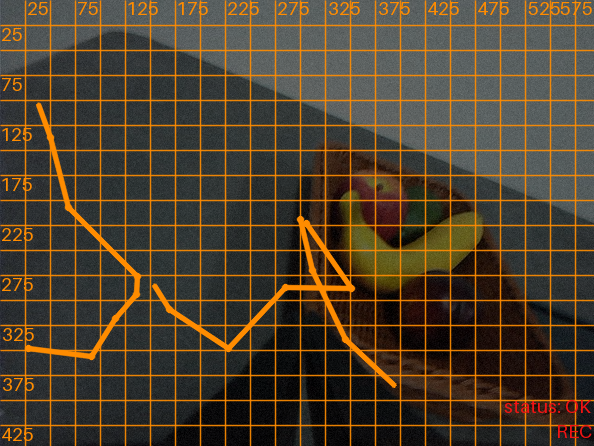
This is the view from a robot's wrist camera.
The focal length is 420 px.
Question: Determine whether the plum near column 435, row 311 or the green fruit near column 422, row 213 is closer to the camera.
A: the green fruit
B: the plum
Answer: B

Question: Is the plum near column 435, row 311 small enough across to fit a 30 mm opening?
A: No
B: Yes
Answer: A

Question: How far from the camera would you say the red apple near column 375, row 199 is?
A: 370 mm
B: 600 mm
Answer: A

